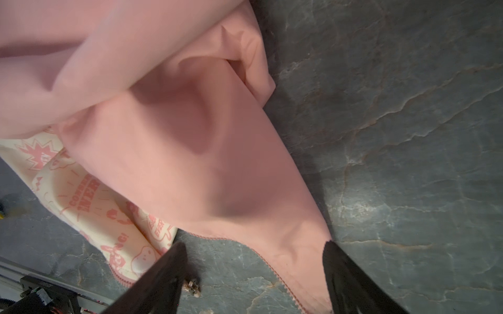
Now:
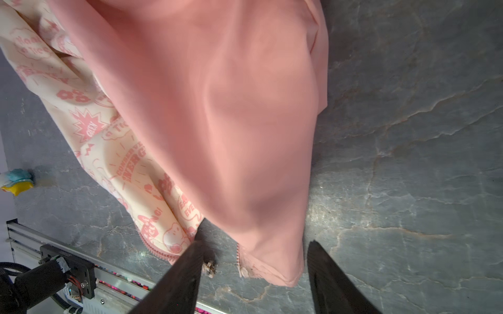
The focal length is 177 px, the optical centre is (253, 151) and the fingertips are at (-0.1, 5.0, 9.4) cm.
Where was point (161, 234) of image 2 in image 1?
[128, 262]
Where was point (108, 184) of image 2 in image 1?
[64, 216]
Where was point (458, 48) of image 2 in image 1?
[425, 37]
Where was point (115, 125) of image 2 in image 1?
[63, 152]
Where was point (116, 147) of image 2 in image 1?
[66, 176]
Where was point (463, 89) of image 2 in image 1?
[433, 84]
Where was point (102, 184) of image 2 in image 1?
[60, 216]
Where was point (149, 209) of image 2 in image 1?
[112, 237]
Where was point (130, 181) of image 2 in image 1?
[88, 210]
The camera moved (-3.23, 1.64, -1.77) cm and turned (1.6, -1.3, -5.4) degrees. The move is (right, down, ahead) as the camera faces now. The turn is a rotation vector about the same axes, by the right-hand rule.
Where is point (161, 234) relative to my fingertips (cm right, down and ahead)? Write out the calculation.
In image 1: (128, 262)
Lens distortion: small
Corrected for the turn = (128, 262) rotated by (-1.6, 1.3, 5.4) degrees = (122, 255)
Parallax in x = 122 - 161 = -39 px
Pixels from centre = 122 - 253 = -131 px
Depth = (focal length * move right - pixels from centre * move ahead) / parallax = (177 * (-3.23) - (-131) * (-1.77)) / (-39) = (-571.71 - 231.87) / (-39) = -803.58 / (-39) = 20.6 cm
Right of the camera: about -10.8 cm
Down from the camera: about 9.1 cm
Offset = (right, down, depth) - fingertips = (-10.8, 9.1, 20.6) - (-0.1, 5.0, 9.4) = (-10.7, 4.1, 11.2) cm
If I closed now, would that point be between the fingertips? no
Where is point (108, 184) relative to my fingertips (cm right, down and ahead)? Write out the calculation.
In image 1: (64, 216)
Lens distortion: small
Corrected for the turn = (64, 216) rotated by (-1.6, 1.3, 5.4) degrees = (65, 202)
Parallax in x = 65 - 108 = -43 px
Pixels from centre = 65 - 253 = -188 px
Depth = (focal length * move right - pixels from centre * move ahead) / parallax = (177 * (-3.23) - (-188) * (-1.77)) / (-43) = (-571.71 - 332.76) / (-43) = -904.47 / (-43) = 21.0 cm
Right of the camera: about -17.4 cm
Down from the camera: about 3.7 cm
Offset = (right, down, depth) - fingertips = (-17.4, 3.7, 21.0) - (-0.1, 5.0, 9.4) = (-17.3, -1.3, 11.6) cm
If I closed now, would that point be between the fingertips? no
